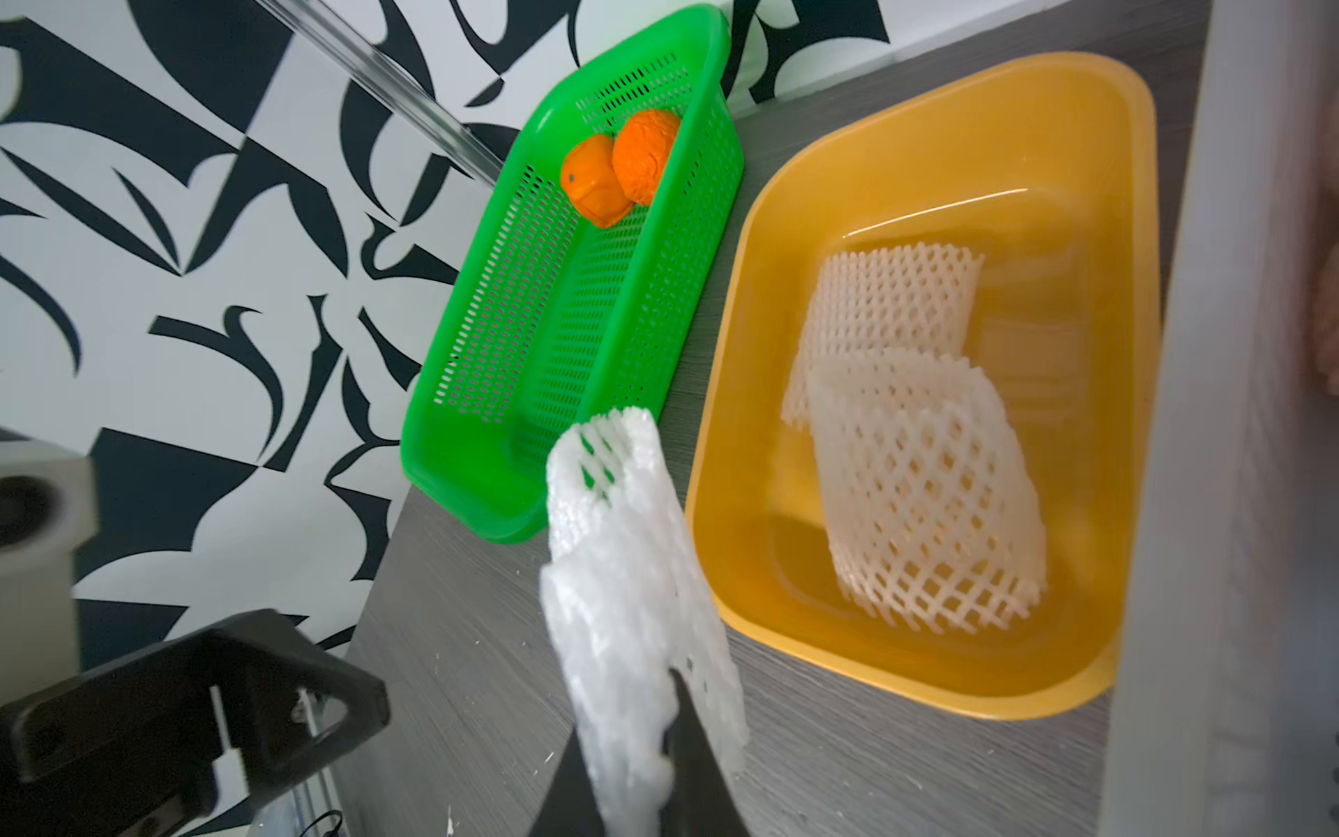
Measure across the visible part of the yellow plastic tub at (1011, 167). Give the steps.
Actual span ≈ 24.1 cm
Opposite edges: (887, 688), (972, 77)
Span in the image = √((972 − 887)² + (688 − 77)²) = 617 px
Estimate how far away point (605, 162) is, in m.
0.430
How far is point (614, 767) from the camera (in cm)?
6.9
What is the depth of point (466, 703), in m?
0.415
